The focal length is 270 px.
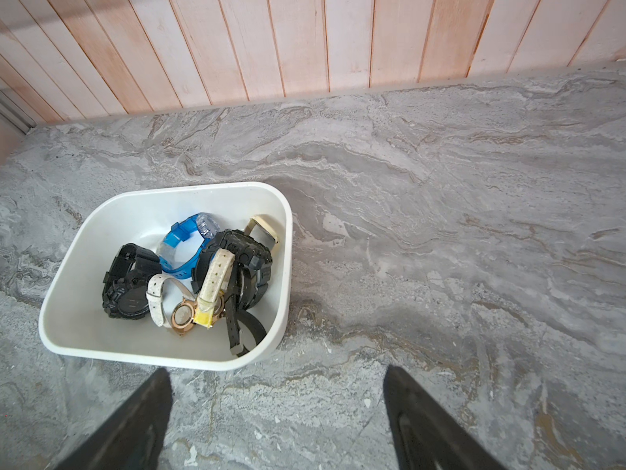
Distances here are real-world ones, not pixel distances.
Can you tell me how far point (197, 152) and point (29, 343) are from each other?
0.321 m

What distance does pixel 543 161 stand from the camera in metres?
0.319

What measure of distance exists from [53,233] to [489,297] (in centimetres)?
57.1

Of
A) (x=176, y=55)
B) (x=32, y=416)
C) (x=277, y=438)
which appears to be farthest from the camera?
(x=176, y=55)

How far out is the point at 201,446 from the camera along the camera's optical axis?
0.739 ft

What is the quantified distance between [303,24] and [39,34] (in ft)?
1.489

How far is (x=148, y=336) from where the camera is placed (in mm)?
268

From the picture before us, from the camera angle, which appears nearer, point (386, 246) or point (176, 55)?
point (386, 246)

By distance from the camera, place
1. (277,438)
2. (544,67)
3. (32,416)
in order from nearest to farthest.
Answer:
(277,438) < (32,416) < (544,67)

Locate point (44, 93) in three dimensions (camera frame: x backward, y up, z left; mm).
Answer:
(-476, 271, 553)

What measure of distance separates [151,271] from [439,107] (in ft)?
1.339

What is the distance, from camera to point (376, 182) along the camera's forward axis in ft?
1.091

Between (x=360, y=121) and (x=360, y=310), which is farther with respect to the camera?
(x=360, y=121)

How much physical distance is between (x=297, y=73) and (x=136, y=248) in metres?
0.342

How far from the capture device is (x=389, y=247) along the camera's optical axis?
0.292m

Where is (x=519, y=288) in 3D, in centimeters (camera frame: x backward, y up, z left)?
(-26.1, -4.4, -18.1)

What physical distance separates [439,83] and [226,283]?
39.2 cm

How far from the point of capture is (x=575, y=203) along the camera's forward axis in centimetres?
29.3

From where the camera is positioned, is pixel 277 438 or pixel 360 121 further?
pixel 360 121

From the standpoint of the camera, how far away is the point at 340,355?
0.815 feet

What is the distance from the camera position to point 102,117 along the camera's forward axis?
1.655 ft

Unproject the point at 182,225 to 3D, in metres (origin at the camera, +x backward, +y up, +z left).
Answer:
(-0.307, 0.011, 0.161)

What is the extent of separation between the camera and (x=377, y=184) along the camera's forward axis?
13.01 inches
